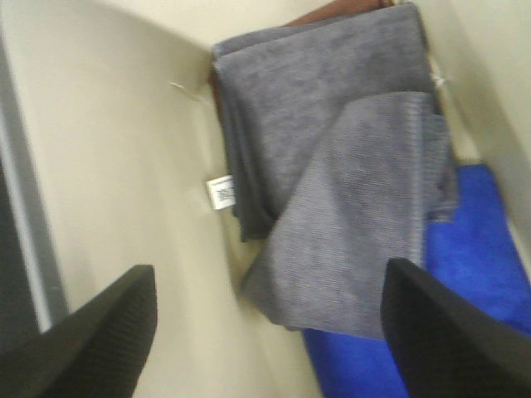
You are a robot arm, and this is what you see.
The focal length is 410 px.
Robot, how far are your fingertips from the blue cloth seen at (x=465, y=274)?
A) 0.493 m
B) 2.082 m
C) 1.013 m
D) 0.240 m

D) 0.240 m

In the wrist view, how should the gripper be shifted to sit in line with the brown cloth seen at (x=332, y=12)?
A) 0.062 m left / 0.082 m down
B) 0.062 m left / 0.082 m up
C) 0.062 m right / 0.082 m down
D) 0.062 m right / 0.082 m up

D) 0.062 m right / 0.082 m up

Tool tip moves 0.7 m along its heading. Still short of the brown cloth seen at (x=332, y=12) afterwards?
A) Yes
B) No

B) No

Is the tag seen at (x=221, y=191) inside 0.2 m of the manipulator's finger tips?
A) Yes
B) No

B) No

